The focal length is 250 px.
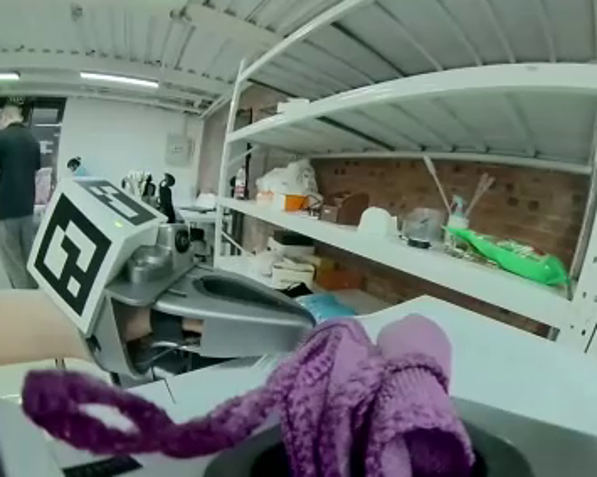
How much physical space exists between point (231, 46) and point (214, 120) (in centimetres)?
204.9

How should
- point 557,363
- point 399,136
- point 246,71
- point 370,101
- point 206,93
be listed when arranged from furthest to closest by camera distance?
point 206,93 → point 246,71 → point 399,136 → point 370,101 → point 557,363

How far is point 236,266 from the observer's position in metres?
1.738

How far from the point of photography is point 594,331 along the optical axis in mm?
206

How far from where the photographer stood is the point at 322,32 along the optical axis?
3.219ft

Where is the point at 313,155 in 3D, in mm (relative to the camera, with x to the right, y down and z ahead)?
(97, -625, 1900)

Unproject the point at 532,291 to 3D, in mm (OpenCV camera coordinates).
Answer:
(390, 85, 304)

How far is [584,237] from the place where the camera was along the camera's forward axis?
1.657 feet

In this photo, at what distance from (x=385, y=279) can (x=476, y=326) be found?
119.2 cm

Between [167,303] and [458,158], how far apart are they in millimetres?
1184

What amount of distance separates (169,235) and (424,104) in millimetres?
758

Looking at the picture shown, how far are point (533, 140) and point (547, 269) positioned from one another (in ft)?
1.787

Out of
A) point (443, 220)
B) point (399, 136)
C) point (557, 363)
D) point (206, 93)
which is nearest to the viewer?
point (557, 363)

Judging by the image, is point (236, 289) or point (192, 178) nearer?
point (236, 289)

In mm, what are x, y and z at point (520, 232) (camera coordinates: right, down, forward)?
(884, -46, 773)

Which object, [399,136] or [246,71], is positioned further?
[246,71]

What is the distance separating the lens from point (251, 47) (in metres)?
2.963

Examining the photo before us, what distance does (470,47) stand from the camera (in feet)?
2.506

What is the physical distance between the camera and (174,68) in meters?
3.795

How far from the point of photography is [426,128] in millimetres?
839

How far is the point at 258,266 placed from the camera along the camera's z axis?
5.279 feet

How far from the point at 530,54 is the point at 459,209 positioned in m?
0.730

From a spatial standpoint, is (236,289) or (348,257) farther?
(348,257)
